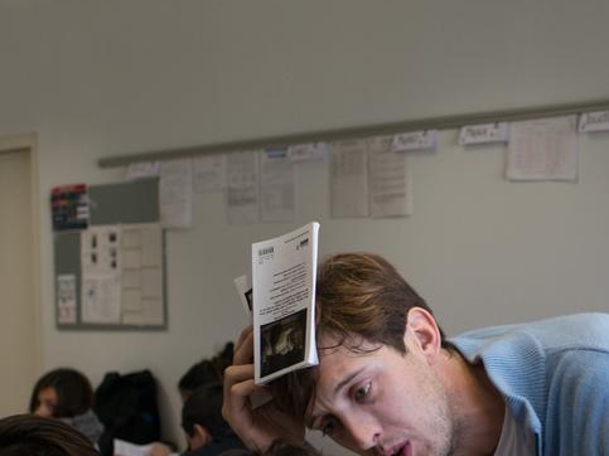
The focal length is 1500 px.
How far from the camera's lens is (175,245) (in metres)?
6.54

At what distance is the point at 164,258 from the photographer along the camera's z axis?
6597 mm

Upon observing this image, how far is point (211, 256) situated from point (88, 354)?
1.01m

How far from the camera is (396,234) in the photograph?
5562 mm

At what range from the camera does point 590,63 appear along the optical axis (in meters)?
4.87

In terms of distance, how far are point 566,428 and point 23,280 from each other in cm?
622

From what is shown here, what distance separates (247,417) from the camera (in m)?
1.81

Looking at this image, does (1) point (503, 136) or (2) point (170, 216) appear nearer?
(1) point (503, 136)

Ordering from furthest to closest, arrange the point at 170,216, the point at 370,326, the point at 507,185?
the point at 170,216, the point at 507,185, the point at 370,326

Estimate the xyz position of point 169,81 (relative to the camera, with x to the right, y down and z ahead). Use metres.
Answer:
(-0.57, -0.63, 6.62)

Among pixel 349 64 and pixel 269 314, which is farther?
pixel 349 64

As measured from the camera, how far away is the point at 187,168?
6494mm

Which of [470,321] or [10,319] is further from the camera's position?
[10,319]

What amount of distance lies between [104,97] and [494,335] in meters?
5.31

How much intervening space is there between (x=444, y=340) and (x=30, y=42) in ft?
19.4

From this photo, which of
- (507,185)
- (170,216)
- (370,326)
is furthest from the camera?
(170,216)

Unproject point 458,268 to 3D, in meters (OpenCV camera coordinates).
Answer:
(0.55, 0.14, 5.32)

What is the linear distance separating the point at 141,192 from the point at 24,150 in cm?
109

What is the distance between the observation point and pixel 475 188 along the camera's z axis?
524 centimetres

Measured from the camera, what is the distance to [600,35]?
15.9ft

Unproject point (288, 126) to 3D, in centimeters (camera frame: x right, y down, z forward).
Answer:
(-6, -40, 603)

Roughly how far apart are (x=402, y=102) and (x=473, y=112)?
0.37 meters

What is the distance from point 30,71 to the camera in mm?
7461
